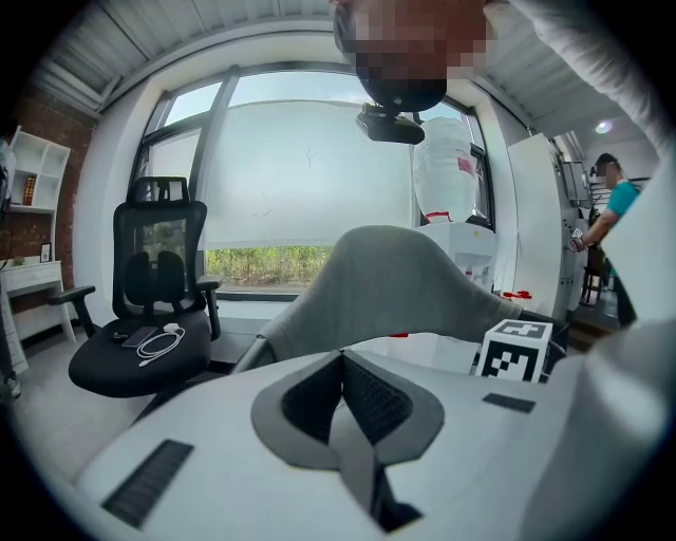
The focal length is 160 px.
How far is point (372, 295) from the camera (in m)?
0.347
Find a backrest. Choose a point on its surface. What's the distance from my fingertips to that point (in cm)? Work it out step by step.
Where the fingertips would meet: at (348, 343), depth ≈ 11.0 cm
Backrest: at (386, 284), depth ≈ 35.6 cm
Ahead = object depth − fingertip depth = 35.6 − 11.0 = 24.6 cm
Right of the fingertips ≈ 10.3 cm
Down from the fingertips ≈ -2.1 cm
Distance = √(ahead² + right² + down²) = √(24.6² + 10.3² + (-2.1)²) = 26.8 cm
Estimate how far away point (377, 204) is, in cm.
110.1
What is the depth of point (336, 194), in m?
1.061
